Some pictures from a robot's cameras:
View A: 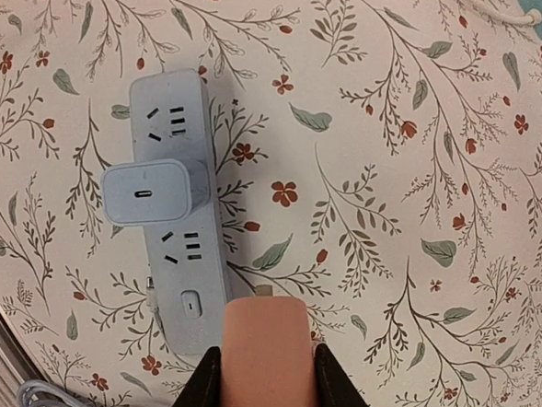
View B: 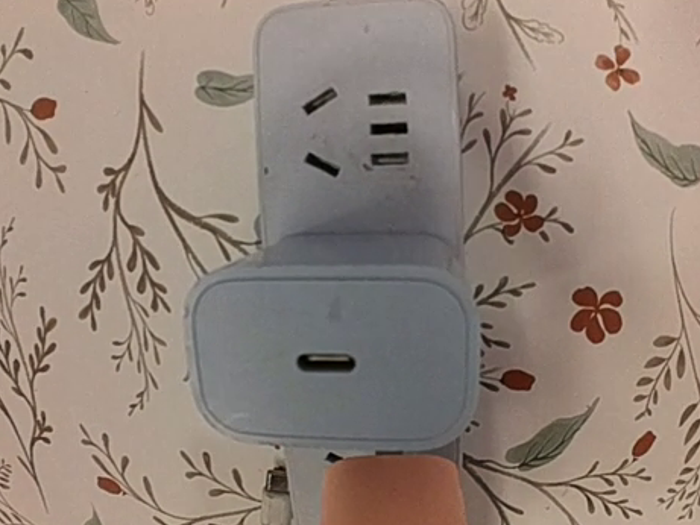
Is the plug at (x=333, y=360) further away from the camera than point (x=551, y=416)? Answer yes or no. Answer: no
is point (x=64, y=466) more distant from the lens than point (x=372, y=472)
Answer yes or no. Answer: yes
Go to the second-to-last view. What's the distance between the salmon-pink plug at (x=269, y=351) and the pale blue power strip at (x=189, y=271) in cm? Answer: about 10.6cm
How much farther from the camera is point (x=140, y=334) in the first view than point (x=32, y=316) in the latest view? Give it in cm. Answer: 5.2cm
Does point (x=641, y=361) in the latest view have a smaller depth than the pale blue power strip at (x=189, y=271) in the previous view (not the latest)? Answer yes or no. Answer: yes
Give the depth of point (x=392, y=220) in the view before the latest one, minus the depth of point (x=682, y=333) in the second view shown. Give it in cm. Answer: 7.0cm
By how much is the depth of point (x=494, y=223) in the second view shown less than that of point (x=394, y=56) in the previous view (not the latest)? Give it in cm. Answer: 5.3cm
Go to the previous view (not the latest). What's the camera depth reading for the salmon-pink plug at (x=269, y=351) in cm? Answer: about 7.8cm
